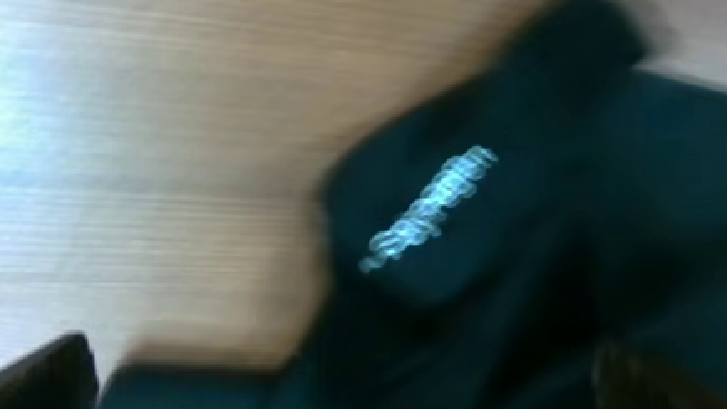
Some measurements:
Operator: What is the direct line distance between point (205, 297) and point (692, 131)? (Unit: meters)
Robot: Just about 0.23 m.
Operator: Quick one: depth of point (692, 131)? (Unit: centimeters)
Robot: Estimated at 25 cm.
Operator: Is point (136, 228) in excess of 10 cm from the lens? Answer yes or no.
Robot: yes
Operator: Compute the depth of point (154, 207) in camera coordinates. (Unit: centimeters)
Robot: Estimated at 20 cm.
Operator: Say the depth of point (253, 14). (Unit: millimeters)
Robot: Maybe 200 mm.
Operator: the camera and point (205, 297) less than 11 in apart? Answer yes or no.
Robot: yes
